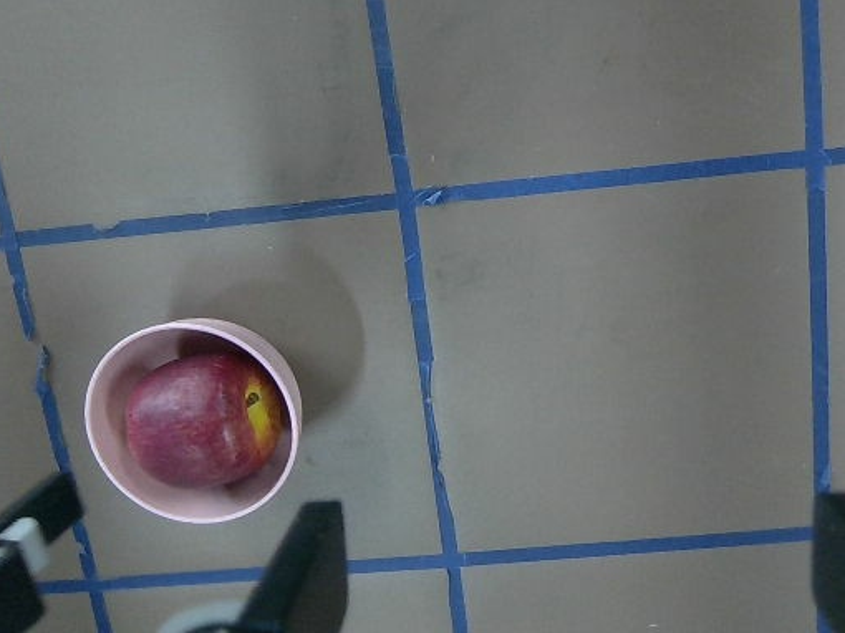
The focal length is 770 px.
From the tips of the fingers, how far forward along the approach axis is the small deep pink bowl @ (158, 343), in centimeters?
approx. 27.1 centimeters
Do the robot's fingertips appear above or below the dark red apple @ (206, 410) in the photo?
below
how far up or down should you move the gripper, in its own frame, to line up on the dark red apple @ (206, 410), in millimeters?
61 millimeters down
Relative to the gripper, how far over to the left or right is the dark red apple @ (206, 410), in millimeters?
181 millimeters left
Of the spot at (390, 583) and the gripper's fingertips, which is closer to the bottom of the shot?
the spot at (390, 583)
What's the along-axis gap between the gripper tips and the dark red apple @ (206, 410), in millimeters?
approx. 245 millimeters
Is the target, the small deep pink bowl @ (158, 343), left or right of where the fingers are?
left
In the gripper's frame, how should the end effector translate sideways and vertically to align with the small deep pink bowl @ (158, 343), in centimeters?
21.8 centimeters left / 3.1 centimeters down
